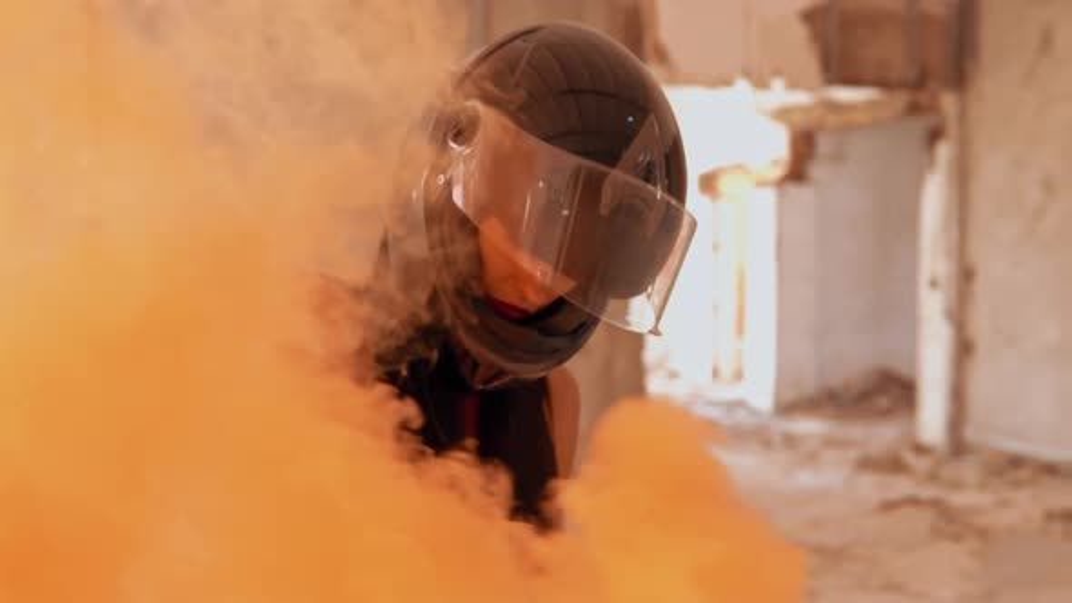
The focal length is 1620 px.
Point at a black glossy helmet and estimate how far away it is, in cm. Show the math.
Position in the image: (549, 198)
Endpoints: (516, 376), (578, 28)
Size in pixels = sqrt((578 - 516)**2 + (376 - 28)**2) = 353 px
Real size ~ 27.0 cm
Distance from the camera = focal length * real size / size in pixels = 1620 * 27.0 / 353 = 123.9 cm
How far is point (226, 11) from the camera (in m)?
1.81
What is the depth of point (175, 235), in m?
1.08
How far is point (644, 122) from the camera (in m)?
1.24
